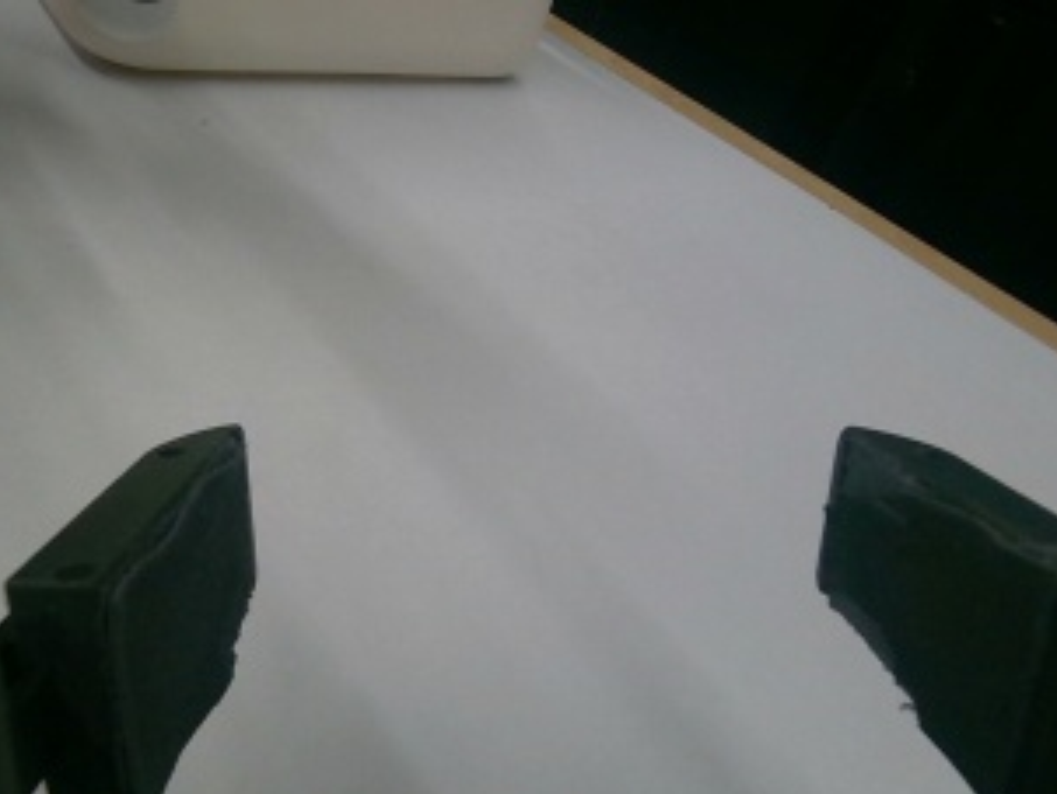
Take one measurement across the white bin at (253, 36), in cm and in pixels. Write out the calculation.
Actual span ≈ 22.6 cm
Edge pixels: (68, 38), (537, 38)
Span in the image = 537 − 68 = 469 px
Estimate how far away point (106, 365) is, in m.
0.192
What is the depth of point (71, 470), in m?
0.167
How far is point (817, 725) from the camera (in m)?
0.168
